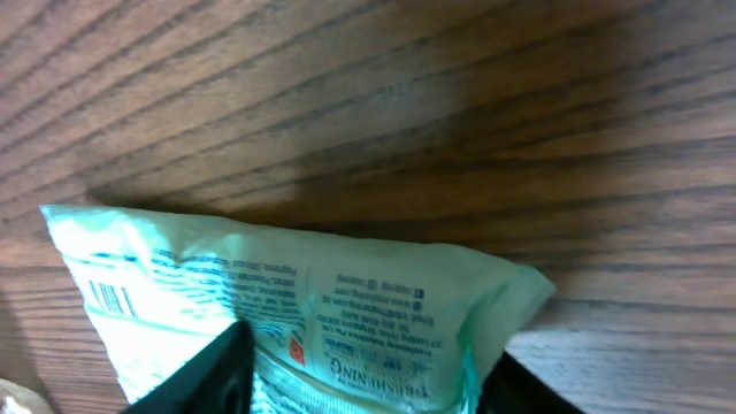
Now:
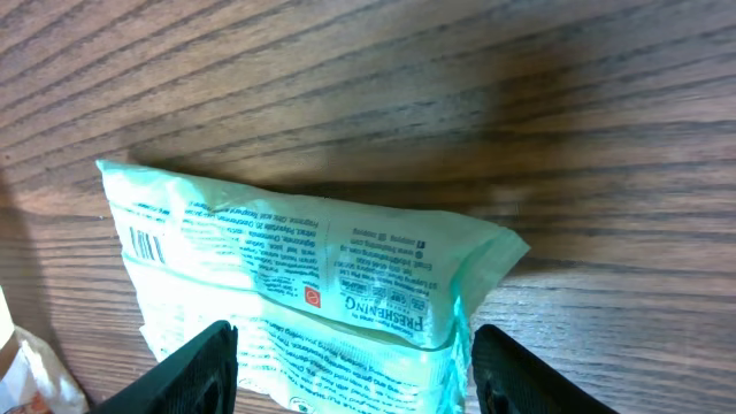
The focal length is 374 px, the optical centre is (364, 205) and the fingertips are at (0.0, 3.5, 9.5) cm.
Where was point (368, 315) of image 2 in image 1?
[357, 383]
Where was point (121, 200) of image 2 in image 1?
[74, 252]
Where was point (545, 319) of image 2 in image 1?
[568, 362]
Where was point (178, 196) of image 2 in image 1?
[140, 241]
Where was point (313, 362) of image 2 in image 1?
out of view
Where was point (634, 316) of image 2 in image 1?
[674, 359]
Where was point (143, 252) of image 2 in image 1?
[109, 305]
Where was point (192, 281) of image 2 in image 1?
[170, 331]
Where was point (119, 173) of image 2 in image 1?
[68, 218]
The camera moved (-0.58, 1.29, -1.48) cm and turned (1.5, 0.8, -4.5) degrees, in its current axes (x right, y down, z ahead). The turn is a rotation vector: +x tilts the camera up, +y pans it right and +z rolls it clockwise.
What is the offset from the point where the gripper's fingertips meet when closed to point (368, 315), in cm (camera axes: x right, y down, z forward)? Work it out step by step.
Same point in image 1: (357, 383)
Lens distortion: small
Corrected for the turn = (357, 383) rotated by (-1.5, -0.8, 4.5) degrees = (337, 394)
Parallax in y = 394 - 315 = 79 px
Pixels from centre = 394 - 205 = 189 px
Depth = (focal length * move down - pixels from centre * move ahead) / parallax = (374 * 1.29 - 189 * (-1.48)) / 79 = (482.46 - (-279.72)) / 79 = 762.18 / 79 = 9.6 cm
Right of the camera = (x - centre x) * depth / focal length = (368 - 364) * 9.6 / 374 = 0.1 cm
Down from the camera = (y - centre y) * depth / focal length = (315 - 205) * 9.6 / 374 = 2.8 cm
From the fingertips = (right, down, depth) - fingertips = (0.1, 2.8, 9.6) - (0.0, 3.5, 9.5) = (0.1, -0.7, 0.1) cm
Between the fingers? yes
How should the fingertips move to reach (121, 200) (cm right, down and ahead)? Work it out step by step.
Same point in image 1: (74, 252)
Lens distortion: small
Corrected for the turn = (74, 252) rotated by (-1.5, -0.8, 4.5) degrees = (61, 239)
Parallax in x = 61 - 121 = -60 px
Pixels from centre = 61 - 364 = -303 px
Depth = (focal length * move right - pixels from centre * move ahead) / parallax = (374 * (-0.58) - (-303) * (-1.48)) / (-60) = (-216.92 - 448.44) / (-60) = -665.36 / (-60) = 11.1 cm
Right of the camera = (x - centre x) * depth / focal length = (121 - 364) * 11.1 / 374 = -7.2 cm
Down from the camera = (y - centre y) * depth / focal length = (200 - 205) * 11.1 / 374 = -0.1 cm
From the fingertips = (right, down, depth) - fingertips = (-7.2, -0.1, 11.1) - (0.0, 3.5, 9.5) = (-7.2, -3.6, 1.6) cm
Between the fingers? no
